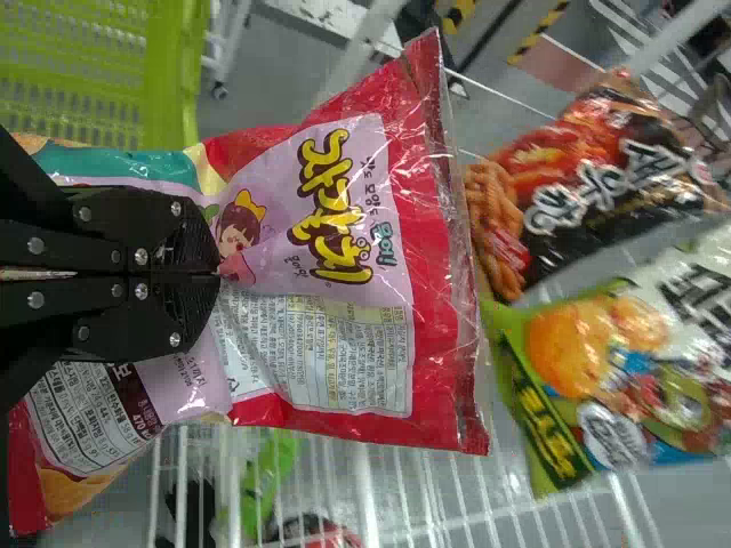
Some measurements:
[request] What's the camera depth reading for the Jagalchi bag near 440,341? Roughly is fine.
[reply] Looks like 15 centimeters.
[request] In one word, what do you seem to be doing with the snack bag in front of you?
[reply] Grasping
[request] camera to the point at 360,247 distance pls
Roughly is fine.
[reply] Estimated at 16 centimeters.
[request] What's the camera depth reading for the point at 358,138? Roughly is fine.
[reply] It's about 17 centimeters away.
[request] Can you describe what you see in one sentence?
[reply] My black gripper is at a red and pink snack bag with Korean writing, with more snack bags and a white wire rack around it and a bright green plastic basket in the corner.
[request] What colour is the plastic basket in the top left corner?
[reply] It is bright yellowish green.
